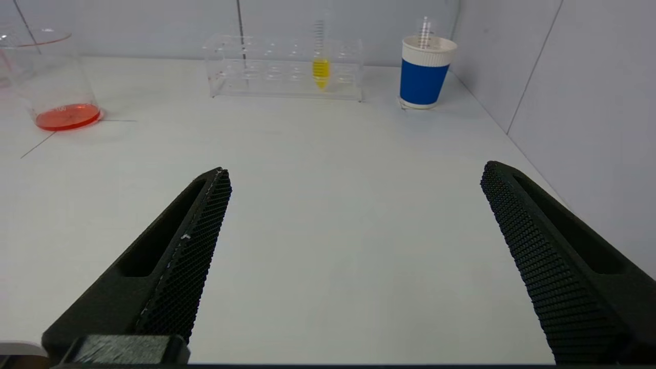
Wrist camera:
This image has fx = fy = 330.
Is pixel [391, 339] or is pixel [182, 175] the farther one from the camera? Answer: pixel [182, 175]
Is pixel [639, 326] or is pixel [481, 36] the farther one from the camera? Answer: pixel [481, 36]
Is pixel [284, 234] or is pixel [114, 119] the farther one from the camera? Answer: pixel [114, 119]
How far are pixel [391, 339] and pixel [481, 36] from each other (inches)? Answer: 20.1in
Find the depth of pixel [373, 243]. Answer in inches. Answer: 11.6in
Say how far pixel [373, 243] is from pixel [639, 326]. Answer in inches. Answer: 9.1in
